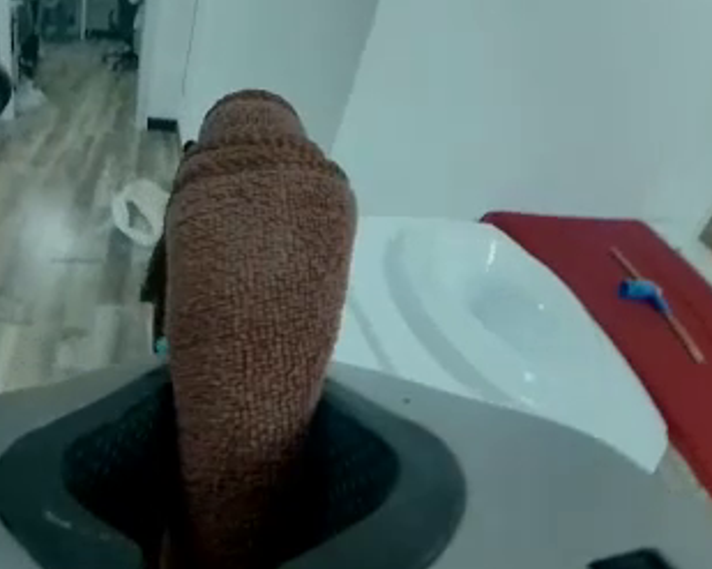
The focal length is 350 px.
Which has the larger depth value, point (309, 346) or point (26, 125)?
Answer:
Point (26, 125).
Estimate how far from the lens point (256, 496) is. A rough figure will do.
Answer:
About 8 centimeters.
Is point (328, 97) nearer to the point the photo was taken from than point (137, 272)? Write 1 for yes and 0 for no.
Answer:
1
